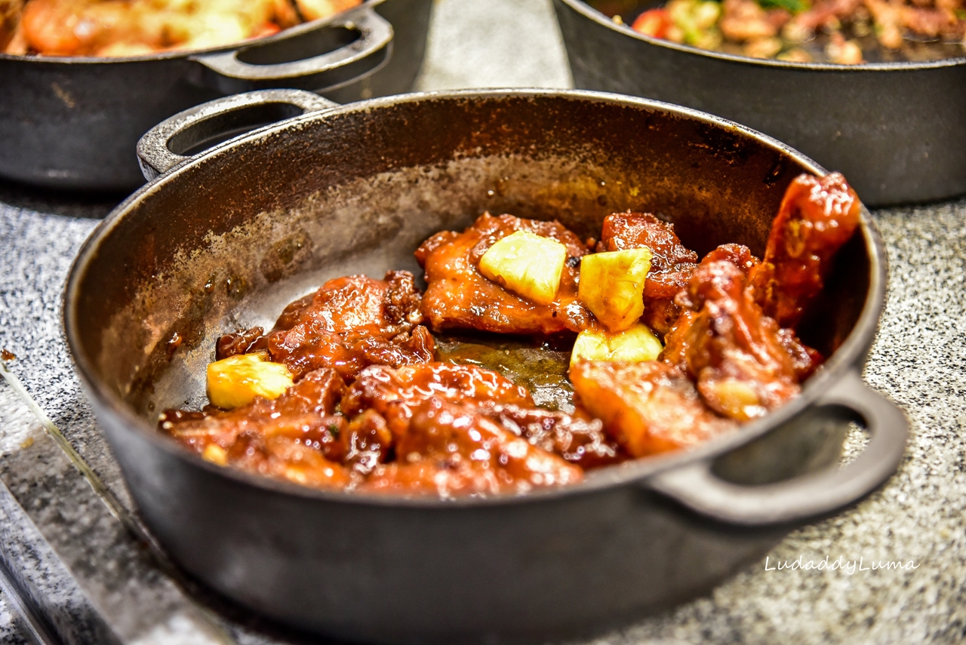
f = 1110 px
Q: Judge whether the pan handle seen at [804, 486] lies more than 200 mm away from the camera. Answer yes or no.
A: yes
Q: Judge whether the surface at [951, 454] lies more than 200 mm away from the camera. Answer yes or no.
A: yes
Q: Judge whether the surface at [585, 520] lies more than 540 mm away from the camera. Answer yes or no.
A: no
